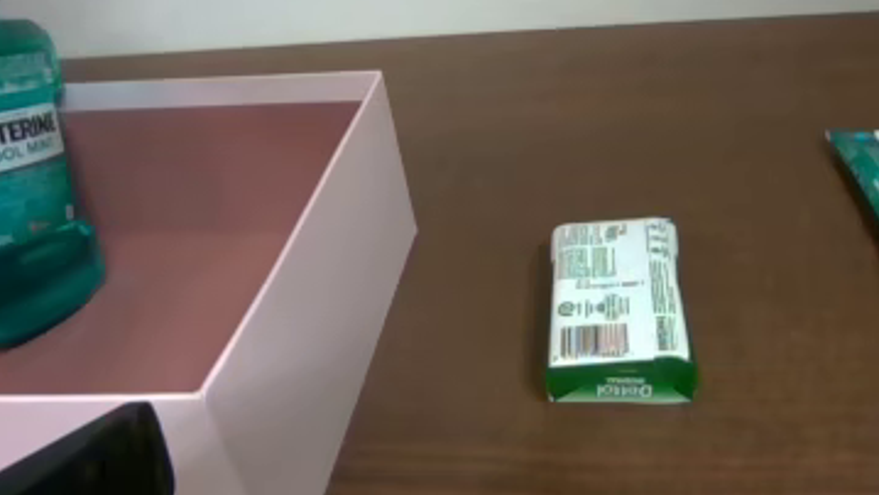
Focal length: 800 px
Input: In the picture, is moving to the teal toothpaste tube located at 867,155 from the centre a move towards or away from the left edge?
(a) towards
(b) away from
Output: (b)
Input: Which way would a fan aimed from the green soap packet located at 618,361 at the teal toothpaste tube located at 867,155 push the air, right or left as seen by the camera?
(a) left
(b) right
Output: (b)
